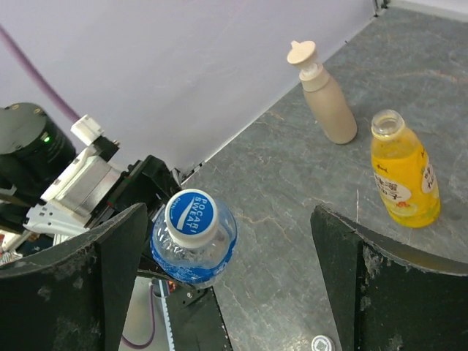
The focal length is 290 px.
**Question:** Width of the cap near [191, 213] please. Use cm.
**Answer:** About 2.9 cm.

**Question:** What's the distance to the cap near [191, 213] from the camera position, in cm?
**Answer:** About 16.0 cm.

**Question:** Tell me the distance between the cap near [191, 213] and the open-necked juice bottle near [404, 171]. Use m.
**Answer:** About 0.267 m.

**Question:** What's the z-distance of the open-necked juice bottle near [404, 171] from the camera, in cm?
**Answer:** About 31.7 cm.

